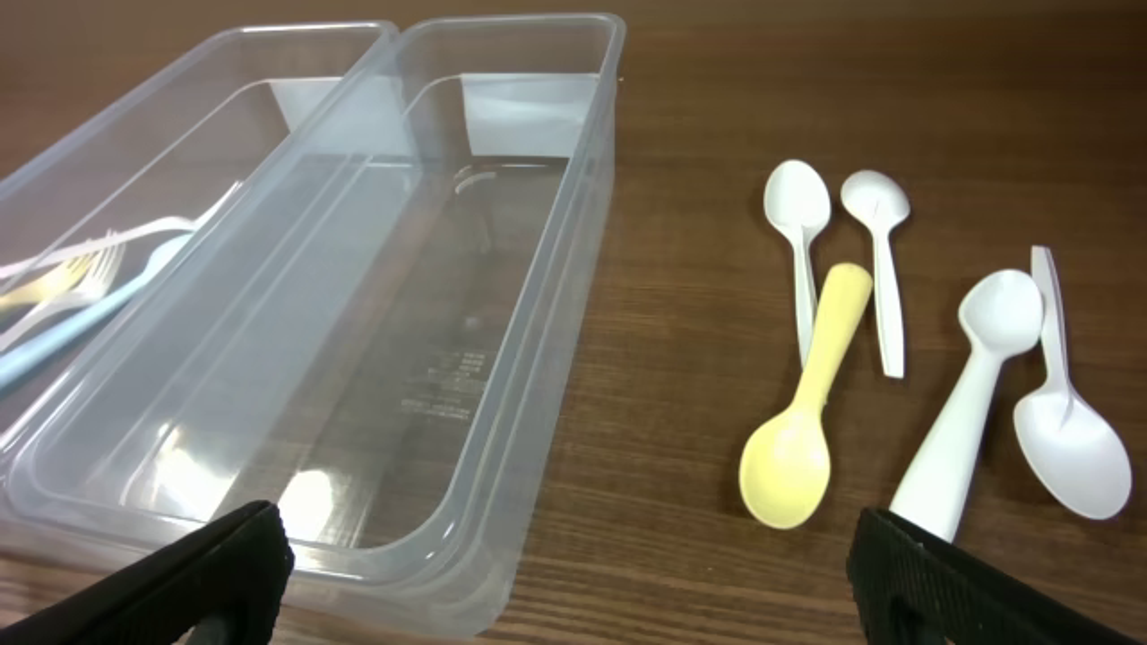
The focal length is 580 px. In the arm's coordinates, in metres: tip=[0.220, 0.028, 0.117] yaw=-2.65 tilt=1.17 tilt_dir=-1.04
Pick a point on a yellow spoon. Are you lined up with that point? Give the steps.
Yellow spoon: at (785, 448)
Going straight down, the gripper lands: below the image
Offset right in the image ≈ 0.077 m
Offset up in the image ≈ 0.082 m
Image right, in the arm's axes = (cos(yaw), sin(yaw)) = (cos(-2.65), sin(-2.65)) = (-0.882, -0.472)
Image up, in the arm's axes = (-sin(yaw), cos(yaw)) = (0.472, -0.882)
Move = offset right × image right + offset up × image up = 0.077 × (-0.882, -0.472) + 0.082 × (0.472, -0.882) = (-0.029, -0.109) m
Goal = tip + move = (0.220, 0.028) + (-0.029, -0.109) = (0.191, -0.081) m
Length of the move = √((-0.029)² + (-0.109)²) = 0.113 m
Lined up (within 0.02 m)? 0.113 ≥ 0.02, so no
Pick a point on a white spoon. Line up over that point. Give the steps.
White spoon: at (798, 206)
Going straight down, the gripper lands: below the image
Offset right in the image ≈ 0.119 m
Offset up in the image ≈ 0.236 m
Image right, in the arm's axes = (cos(yaw), sin(yaw)) = (cos(-2.65), sin(-2.65)) = (-0.882, -0.472)
Image up, in the arm's axes = (-sin(yaw), cos(yaw)) = (0.472, -0.882)
Move = offset right × image right + offset up × image up = 0.119 × (-0.882, -0.472) + 0.236 × (0.472, -0.882) = (0.006, -0.264) m
Goal = tip + move = (0.220, 0.028) + (0.006, -0.264) = (0.226, -0.236) m
Length of the move = √(0.006² + (-0.264)²) = 0.264 m
Lined up already (within 0.02 m)? 0.264 ≥ 0.02, so no
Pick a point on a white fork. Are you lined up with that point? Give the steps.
White fork: at (85, 294)
Going straight down, the gripper lands: below the image
Offset right in the image ≈ -0.312 m
Offset up in the image ≈ 0.210 m
Image right, in the arm's axes = (cos(yaw), sin(yaw)) = (cos(-2.65), sin(-2.65)) = (-0.882, -0.472)
Image up, in the arm's axes = (-sin(yaw), cos(yaw)) = (0.472, -0.882)
Move = offset right × image right + offset up × image up = -0.312 × (-0.882, -0.472) + 0.210 × (0.472, -0.882) = (0.374, -0.038) m
Goal = tip + move = (0.220, 0.028) + (0.374, -0.038) = (0.594, -0.010) m
Length of the move = √(0.374² + (-0.038)²) = 0.376 m
Lined up (within 0.02 m)? 0.376 ≥ 0.02, so no
